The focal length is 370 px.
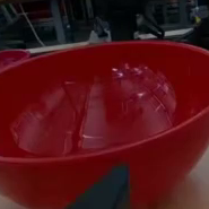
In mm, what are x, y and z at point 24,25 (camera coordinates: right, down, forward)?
(-747, -748, 3629)

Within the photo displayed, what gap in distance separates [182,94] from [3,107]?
185 mm

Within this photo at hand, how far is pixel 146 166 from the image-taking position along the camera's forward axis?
10.00 inches

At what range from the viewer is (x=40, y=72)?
431mm

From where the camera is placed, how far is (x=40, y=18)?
3613 millimetres

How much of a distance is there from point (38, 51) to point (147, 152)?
63.7 centimetres

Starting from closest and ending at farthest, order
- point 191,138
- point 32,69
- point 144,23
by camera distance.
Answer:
point 191,138 < point 32,69 < point 144,23

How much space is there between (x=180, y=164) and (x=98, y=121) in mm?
141

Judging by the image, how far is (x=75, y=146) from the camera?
378mm

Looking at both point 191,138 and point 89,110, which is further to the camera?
point 89,110

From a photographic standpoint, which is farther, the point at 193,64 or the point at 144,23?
the point at 144,23

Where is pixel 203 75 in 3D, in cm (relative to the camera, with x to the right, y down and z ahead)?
(10.2, -3.0, 36.6)

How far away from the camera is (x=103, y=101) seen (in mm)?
417

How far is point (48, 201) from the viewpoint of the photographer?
27.1cm

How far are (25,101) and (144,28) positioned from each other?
0.408 meters

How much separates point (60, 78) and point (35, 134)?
0.271 ft

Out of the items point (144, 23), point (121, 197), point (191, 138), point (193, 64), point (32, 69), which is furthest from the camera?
point (144, 23)

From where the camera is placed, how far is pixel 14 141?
0.374m

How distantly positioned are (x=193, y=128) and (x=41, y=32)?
3.533 meters

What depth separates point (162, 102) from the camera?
39.7 centimetres

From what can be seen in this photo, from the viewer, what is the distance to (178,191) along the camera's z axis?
34.9 centimetres

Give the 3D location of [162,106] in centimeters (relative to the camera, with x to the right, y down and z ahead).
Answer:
(6.3, 0.3, 39.2)

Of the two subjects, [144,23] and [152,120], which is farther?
[144,23]
